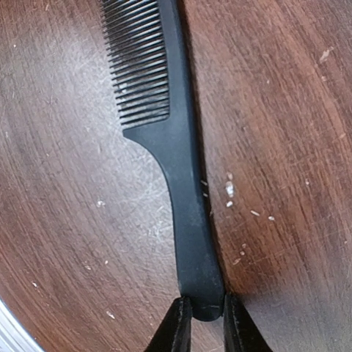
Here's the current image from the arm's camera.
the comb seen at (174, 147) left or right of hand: left
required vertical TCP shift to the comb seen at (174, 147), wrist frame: 6.4 cm up
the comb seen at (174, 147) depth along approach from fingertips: 1.2 cm
